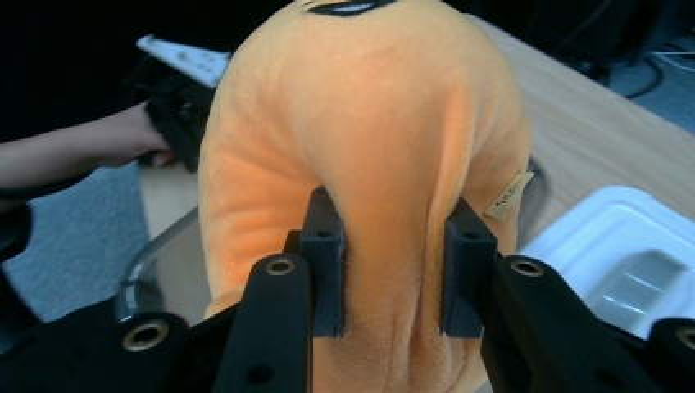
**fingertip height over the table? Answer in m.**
0.206

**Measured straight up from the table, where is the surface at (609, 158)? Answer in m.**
0.000

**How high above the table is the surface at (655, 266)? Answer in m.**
0.041

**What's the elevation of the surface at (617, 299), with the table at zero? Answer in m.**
0.036

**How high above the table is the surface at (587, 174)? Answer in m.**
0.000

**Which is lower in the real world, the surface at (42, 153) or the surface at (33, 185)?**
surface at (33, 185)

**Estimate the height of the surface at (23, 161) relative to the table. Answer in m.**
0.061

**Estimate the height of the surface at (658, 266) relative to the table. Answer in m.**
0.041

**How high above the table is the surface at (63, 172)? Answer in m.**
0.039

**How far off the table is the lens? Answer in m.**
0.297

